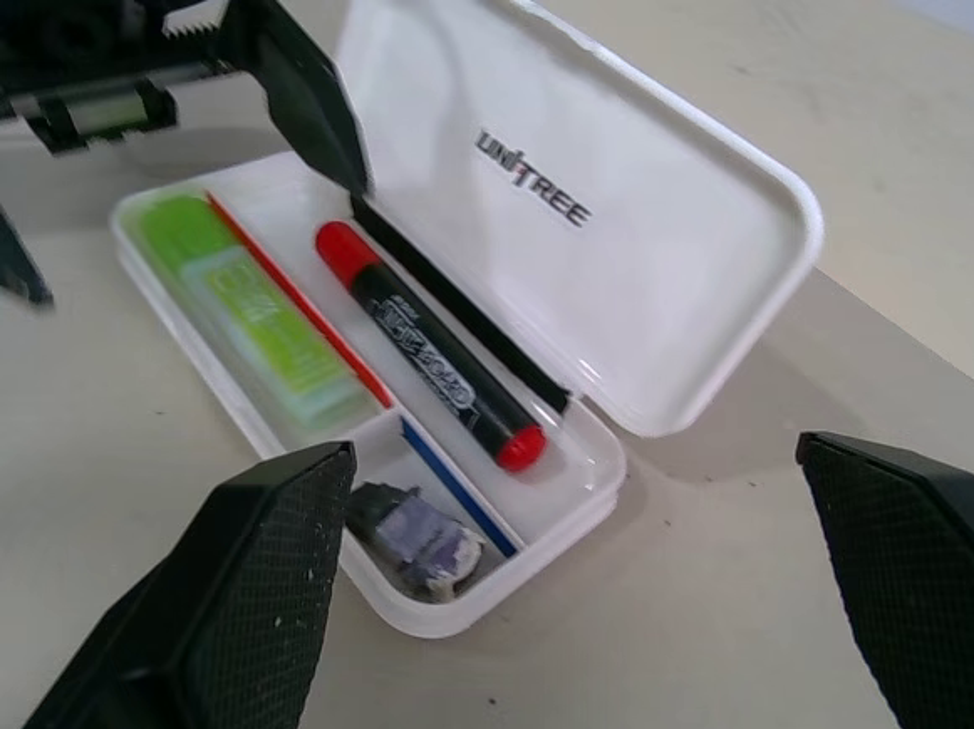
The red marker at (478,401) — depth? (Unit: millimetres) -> 209
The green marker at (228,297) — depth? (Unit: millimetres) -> 220
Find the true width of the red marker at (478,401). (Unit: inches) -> 0.6
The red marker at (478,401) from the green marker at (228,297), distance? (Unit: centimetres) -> 9.2
